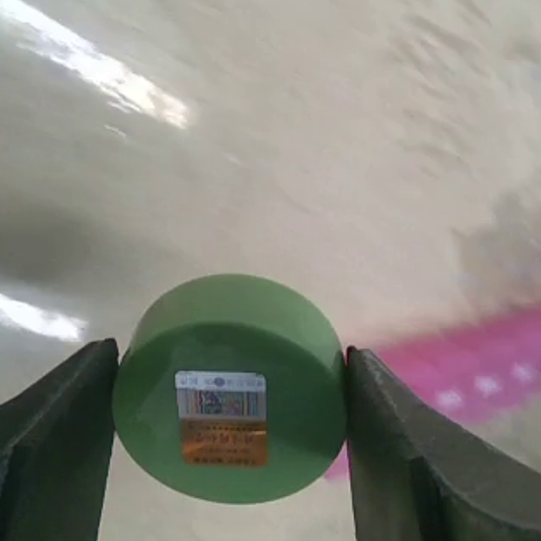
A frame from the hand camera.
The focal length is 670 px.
The width across the green bottle cap located at (227, 404) works out to 46 millimetres.
The scene depth at the green bottle cap located at (227, 404) is 134 millimetres.
